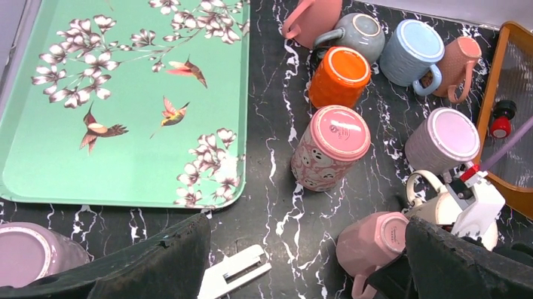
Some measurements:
Sweeping the pink patterned mug at (335,142) closer to the cream mug at (439,210): fingers go on which side of the pink patterned mug at (335,142), right or left, in the camera view?

Left

To stop the pink patterned mug at (335,142) from being pushed sideways into the cream mug at (439,210), which side of the pink patterned mug at (335,142) should a stopper go on, right or left, as the camera sees it?

Right

